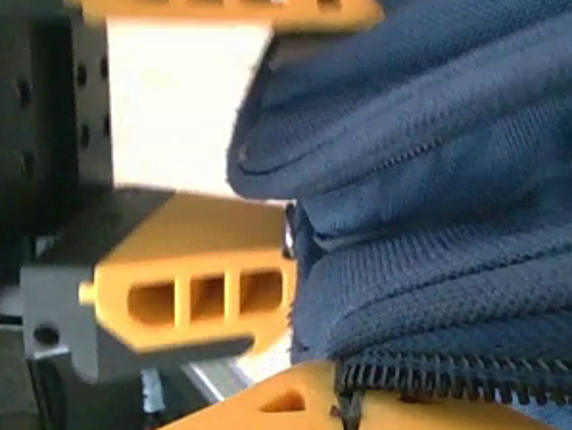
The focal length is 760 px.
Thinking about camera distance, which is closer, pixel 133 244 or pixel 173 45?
pixel 133 244

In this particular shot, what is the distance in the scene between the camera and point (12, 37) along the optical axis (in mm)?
155

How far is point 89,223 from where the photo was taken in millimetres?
177

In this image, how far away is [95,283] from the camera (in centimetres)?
16.0

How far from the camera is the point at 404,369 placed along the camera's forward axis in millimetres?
82

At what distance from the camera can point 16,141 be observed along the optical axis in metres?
0.16

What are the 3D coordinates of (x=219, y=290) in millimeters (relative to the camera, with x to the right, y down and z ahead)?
(-14, 16, 168)

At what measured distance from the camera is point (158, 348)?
0.545 feet

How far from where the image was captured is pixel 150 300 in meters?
0.17

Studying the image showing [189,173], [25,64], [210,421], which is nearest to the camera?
[210,421]

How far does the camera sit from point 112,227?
0.17 metres

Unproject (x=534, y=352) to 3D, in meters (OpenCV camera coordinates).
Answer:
(0.025, 0.014, 0.077)

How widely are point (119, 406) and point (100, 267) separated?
0.33m

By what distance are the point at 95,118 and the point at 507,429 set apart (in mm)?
146

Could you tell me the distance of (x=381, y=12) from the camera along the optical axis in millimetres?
158

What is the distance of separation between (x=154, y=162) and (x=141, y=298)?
0.35m

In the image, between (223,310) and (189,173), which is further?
(189,173)

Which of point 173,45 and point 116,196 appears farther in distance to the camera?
point 173,45

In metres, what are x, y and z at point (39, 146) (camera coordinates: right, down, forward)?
(-0.053, -0.015, 0.169)

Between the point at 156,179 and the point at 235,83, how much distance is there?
0.10 m

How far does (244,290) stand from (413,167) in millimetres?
67

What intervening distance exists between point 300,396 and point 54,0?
9.8 cm

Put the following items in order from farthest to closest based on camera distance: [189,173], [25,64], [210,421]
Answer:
[189,173] → [25,64] → [210,421]
